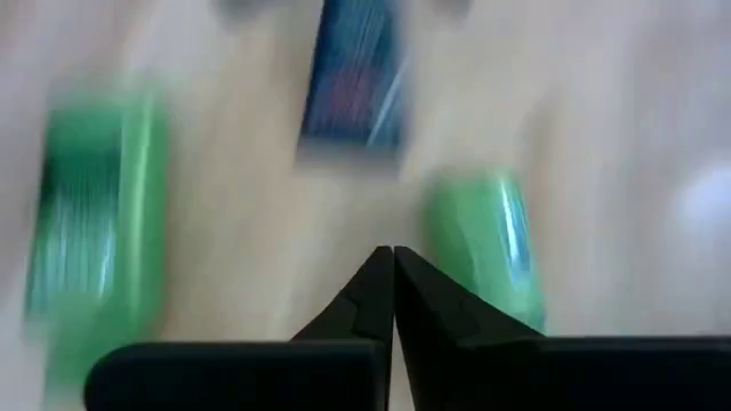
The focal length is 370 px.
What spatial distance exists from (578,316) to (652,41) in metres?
0.141

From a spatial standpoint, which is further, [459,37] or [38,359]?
[459,37]

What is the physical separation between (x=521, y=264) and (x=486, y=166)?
0.043 m

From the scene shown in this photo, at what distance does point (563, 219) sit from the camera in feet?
0.508

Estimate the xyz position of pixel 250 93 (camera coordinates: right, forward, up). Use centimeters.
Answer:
(-4.7, 15.5, 4.6)

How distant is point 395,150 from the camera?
155 millimetres

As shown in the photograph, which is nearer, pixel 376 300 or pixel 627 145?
pixel 376 300

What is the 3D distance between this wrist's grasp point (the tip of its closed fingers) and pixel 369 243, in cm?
3.7

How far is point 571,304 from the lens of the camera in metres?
0.147

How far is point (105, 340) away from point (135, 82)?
101 mm

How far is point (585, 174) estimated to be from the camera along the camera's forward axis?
161 mm

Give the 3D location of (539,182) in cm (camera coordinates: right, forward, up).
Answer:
(7.5, 15.8, 0.9)

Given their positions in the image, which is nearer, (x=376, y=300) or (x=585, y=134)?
(x=376, y=300)

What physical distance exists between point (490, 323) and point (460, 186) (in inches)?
3.79

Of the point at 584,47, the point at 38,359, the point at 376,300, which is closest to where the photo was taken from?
the point at 376,300

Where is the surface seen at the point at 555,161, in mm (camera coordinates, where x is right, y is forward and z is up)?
(83, 161, 18)

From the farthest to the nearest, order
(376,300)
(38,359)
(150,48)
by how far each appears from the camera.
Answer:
(150,48) > (38,359) > (376,300)

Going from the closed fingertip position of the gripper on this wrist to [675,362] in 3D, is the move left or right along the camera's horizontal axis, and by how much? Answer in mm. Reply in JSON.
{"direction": "right", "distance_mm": 18}

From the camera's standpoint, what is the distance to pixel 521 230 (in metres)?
0.151

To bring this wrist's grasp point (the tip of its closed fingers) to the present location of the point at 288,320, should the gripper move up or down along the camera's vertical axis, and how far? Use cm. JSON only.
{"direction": "down", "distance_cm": 2.4}

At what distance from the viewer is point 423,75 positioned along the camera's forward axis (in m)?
0.164

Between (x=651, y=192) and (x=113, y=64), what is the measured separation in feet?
0.773

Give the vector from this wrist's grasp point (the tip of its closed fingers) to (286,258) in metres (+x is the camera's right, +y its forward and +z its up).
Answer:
(-0.040, 0.031, -0.002)

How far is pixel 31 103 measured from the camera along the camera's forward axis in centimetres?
14.5

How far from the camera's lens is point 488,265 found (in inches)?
5.77

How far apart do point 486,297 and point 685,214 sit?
100 millimetres

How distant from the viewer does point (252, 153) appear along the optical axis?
149 millimetres
